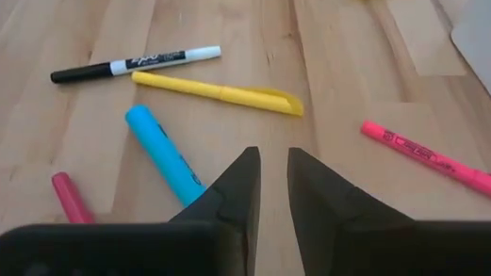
From the camera, which is not to the left of the other, the light blue marker at (164, 155) or the pink marker at (438, 163)?
A) the pink marker B) the light blue marker
Answer: A
From the camera's view, to catch the black-and-white marker at (135, 63) before it topples sideways into the pink marker at (438, 163), put the support on its left or right side?
A) right B) left
Answer: A
In a sideways sweep starting at the far left edge of the camera view, does the gripper line up with the light blue marker at (164, 155) before or after its current spot?
A) before B) after
Answer: A
